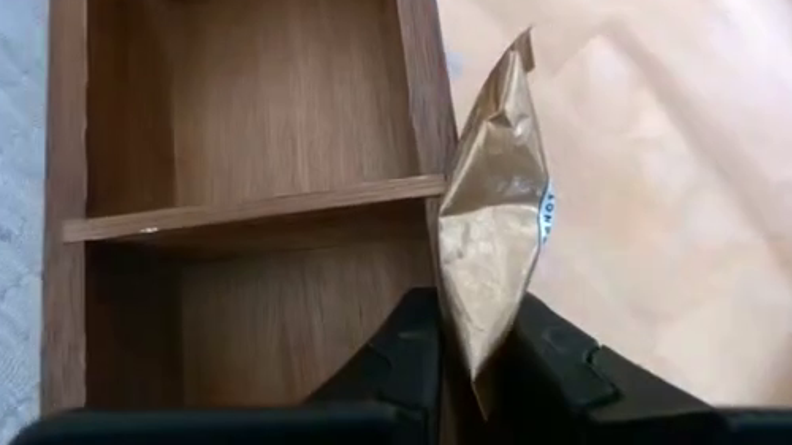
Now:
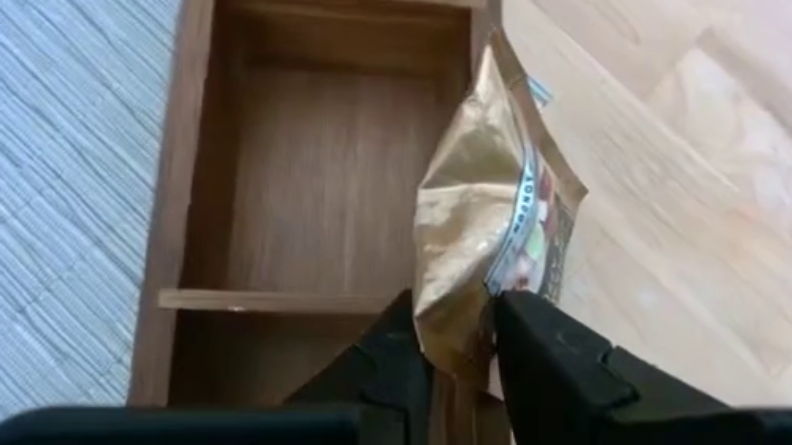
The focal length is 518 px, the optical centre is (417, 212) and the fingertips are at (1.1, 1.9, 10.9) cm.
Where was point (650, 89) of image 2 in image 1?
[556, 69]
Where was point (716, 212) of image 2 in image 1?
[609, 189]
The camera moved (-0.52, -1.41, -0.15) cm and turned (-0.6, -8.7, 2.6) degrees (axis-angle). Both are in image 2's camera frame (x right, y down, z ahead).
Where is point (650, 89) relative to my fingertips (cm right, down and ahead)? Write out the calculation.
In image 1: (556, 69)
Lens distortion: small
Without the rotation = (556, 69) rotated by (0.6, 8.7, -2.6) degrees = (638, 47)
Disparity in y = 47 - 89 = -42 px
Pixels from centre = 47 - 212 = -165 px
Depth = (focal length · move down - pixels from centre · move ahead) / disparity = (518 · (-1.41) - (-165) · (-0.15)) / (-42) = (-730.38 - 24.75) / (-42) = -755.13 / (-42) = 18.0 cm
Right of the camera = (x - centre x) · depth / focal length = (650 - 417) · 18.0 / 518 = 8.1 cm
Down from the camera = (y - centre y) · depth / focal length = (89 - 212) · 18.0 / 518 = -4.3 cm
From the fingertips = (right, down, depth) - fingertips = (8.1, -4.3, 18.0) - (1.1, 1.9, 10.9) = (7.0, -6.2, 7.1) cm
Would closing now pinch that exact spot? no
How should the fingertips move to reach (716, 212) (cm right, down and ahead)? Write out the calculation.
In image 1: (609, 189)
Lens distortion: small
Without the rotation = (609, 189) rotated by (0.6, 8.7, -2.6) degrees = (703, 170)
Disparity in y = 170 - 212 = -42 px
Pixels from centre = 170 - 212 = -42 px
Depth = (focal length · move down - pixels from centre · move ahead) / disparity = (518 · (-1.41) - (-42) · (-0.15)) / (-42) = (-730.38 - 6.3) / (-42) = -736.68 / (-42) = 17.5 cm
Right of the camera = (x - centre x) · depth / focal length = (716 - 417) · 17.5 / 518 = 10.1 cm
Down from the camera = (y - centre y) · depth / focal length = (212 - 212) · 17.5 / 518 = 0.0 cm
From the fingertips = (right, down, depth) - fingertips = (10.1, 0.0, 17.5) - (1.1, 1.9, 10.9) = (9.0, -1.9, 6.6) cm
Would closing now pinch that exact spot? no
